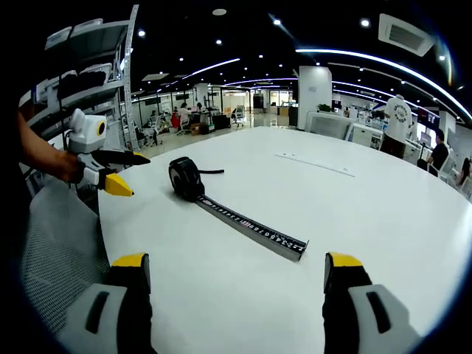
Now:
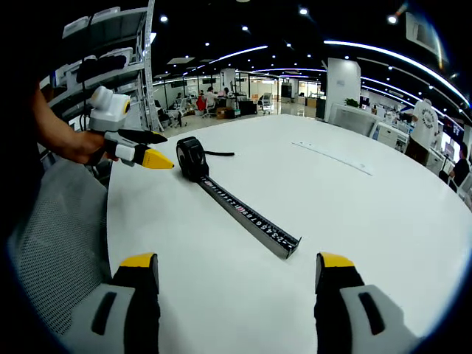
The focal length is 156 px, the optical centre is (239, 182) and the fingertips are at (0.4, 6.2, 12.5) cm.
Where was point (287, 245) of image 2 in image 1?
[297, 249]
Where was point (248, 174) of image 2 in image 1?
[241, 189]
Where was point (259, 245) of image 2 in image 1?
[269, 253]
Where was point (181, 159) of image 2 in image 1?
[175, 180]
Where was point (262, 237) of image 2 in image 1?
[272, 245]
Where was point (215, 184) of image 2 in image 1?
[214, 203]
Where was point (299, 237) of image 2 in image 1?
[306, 241]
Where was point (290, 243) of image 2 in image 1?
[300, 246]
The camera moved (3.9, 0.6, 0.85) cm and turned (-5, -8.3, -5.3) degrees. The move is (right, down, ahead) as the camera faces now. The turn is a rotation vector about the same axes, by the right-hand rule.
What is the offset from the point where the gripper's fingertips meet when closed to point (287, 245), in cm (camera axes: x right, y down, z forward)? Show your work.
Match in image 1: (297, 249)
Lens distortion: too large to triangulate
Depth by eye ≈ 17.3 cm
Right of the camera ≈ 5.9 cm
Down from the camera ≈ 7.7 cm
Offset = (right, down, depth) - fingertips = (5.9, 7.7, 17.3) - (0.4, 6.2, 12.5) = (5.5, 1.5, 4.8) cm
Is that point where the fingertips would close? no
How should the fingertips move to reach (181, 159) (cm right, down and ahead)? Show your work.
Match in image 1: (175, 180)
Lens distortion: small
Without the rotation = (175, 180) rotated by (5, 8.3, 5.3) degrees = (201, 162)
Disparity in x = 201 - 181 = 20 px
Pixels from centre = 201 - 239 = -38 px
Depth = (focal length · move right - pixels from centre · move ahead) / disparity = (156 · 3.9 - (-38) · 0.85) / 20 = (608.4 - (-32.3)) / 20 = 640.7 / 20 = 32.0 cm
Right of the camera ≈ -12.4 cm
Down from the camera ≈ -5.0 cm
Offset = (right, down, depth) - fingertips = (-12.4, -5.0, 32.0) - (0.4, 6.2, 12.5) = (-12.8, -11.2, 19.5) cm
Is that point where the fingertips would close? no
